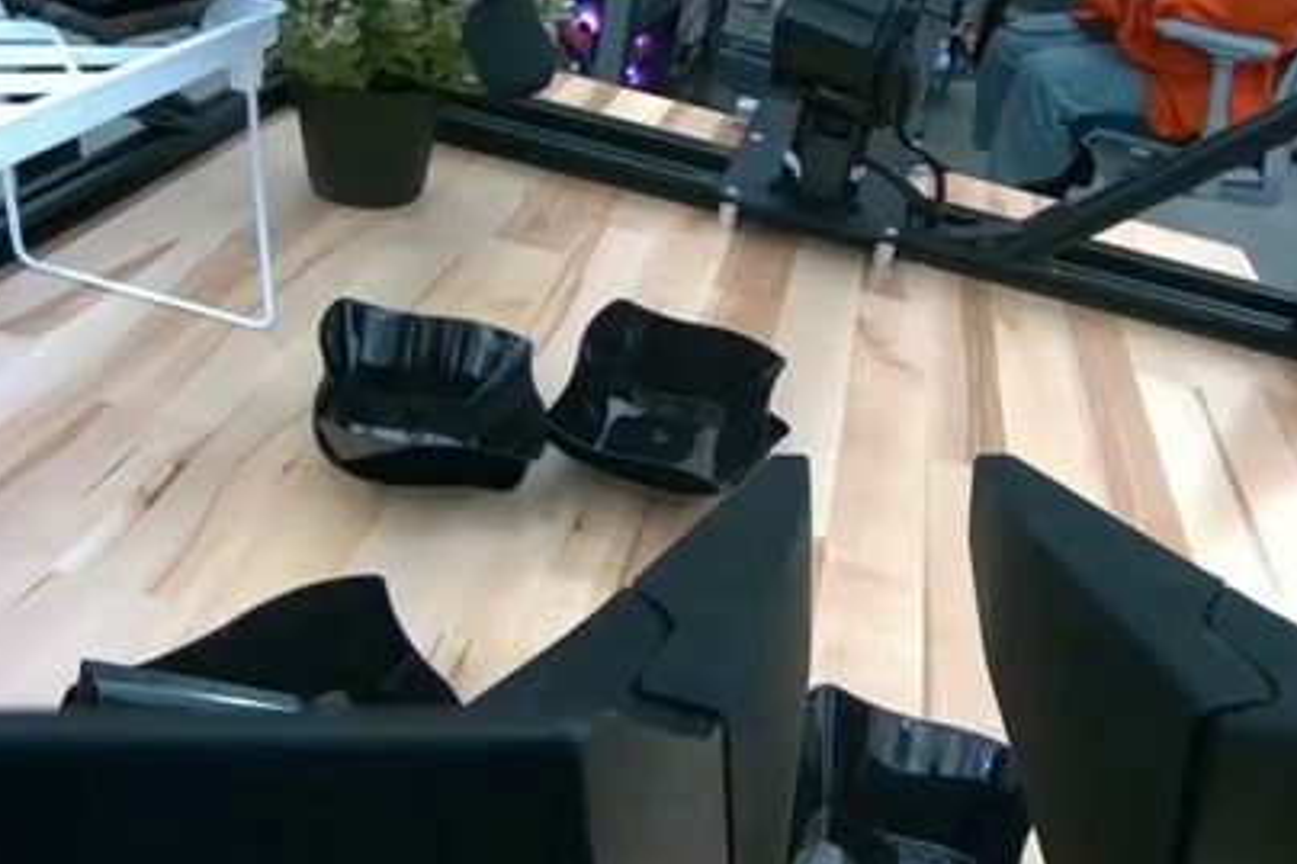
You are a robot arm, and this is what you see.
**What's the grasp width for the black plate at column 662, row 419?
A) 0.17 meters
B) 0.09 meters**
B)

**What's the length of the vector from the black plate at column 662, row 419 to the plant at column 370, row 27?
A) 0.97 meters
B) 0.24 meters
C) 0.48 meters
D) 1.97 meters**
B)

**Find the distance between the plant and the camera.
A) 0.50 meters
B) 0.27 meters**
A)

